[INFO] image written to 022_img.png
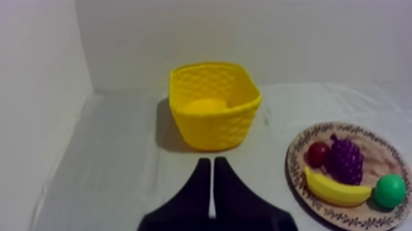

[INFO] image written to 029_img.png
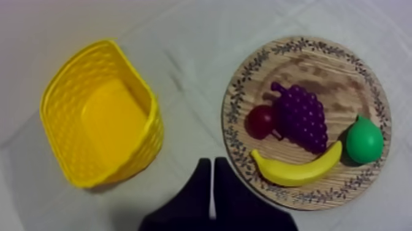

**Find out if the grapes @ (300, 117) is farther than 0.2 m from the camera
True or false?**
true

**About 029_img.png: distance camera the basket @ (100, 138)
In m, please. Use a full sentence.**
The image puts the basket @ (100, 138) at a depth of 0.440 m.

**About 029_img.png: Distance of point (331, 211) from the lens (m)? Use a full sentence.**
The camera depth at point (331, 211) is 0.335 m.

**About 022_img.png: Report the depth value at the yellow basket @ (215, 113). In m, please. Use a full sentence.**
From where the picture was taken, the yellow basket @ (215, 113) is about 0.446 m away.

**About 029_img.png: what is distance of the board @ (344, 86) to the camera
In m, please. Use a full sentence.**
The estimated depth of the board @ (344, 86) from the camera is 0.393 m.

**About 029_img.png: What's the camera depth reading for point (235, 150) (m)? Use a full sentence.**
The estimated depth of point (235, 150) from the camera is 0.387 m.

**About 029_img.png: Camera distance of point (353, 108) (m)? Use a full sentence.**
Point (353, 108) has a depth from the camera of 0.379 m.

